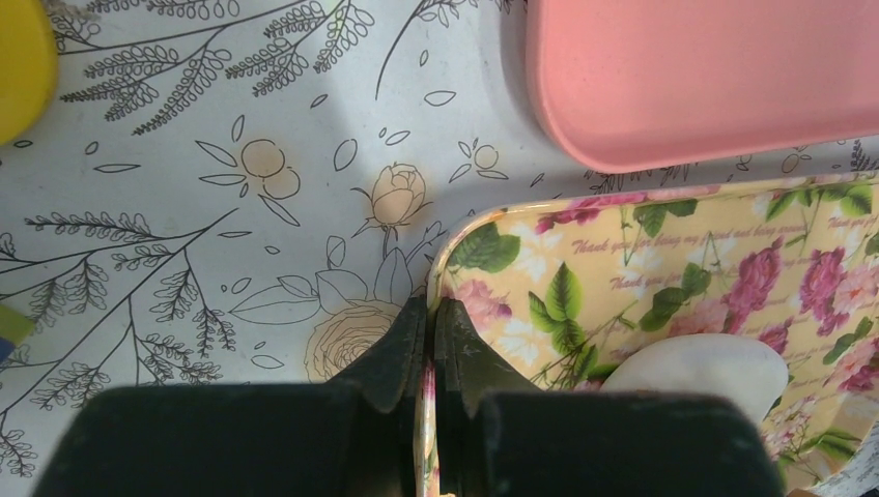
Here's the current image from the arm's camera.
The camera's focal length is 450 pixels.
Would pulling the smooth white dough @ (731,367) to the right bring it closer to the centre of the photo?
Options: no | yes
no
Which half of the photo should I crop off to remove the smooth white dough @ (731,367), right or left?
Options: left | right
right
